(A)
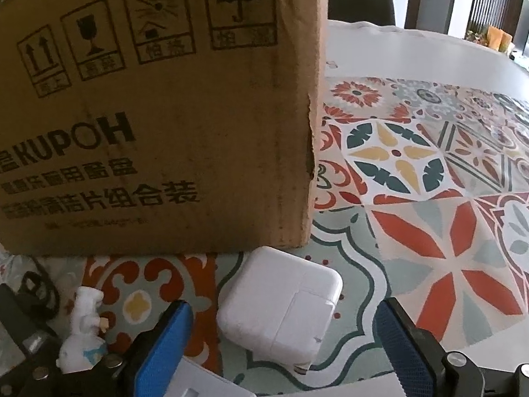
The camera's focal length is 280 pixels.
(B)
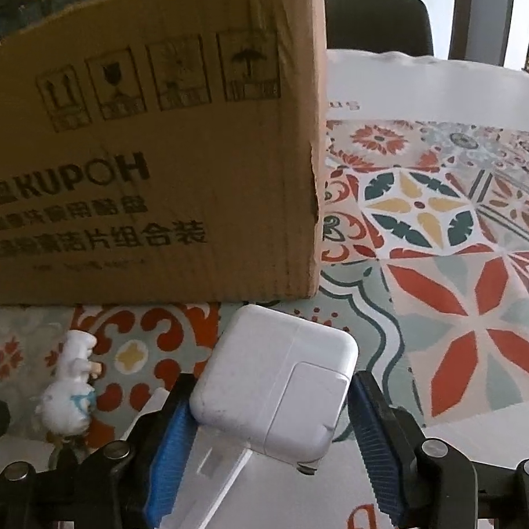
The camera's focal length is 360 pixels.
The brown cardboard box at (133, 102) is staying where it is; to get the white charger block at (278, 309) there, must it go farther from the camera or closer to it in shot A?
Closer
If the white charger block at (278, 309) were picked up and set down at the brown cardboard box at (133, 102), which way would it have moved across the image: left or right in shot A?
Left
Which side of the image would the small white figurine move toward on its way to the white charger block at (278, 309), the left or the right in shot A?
Right
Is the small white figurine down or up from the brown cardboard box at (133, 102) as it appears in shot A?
Down
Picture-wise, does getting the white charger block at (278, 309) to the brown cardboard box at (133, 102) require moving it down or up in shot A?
Up
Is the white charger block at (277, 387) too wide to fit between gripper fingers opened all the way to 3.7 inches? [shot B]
No
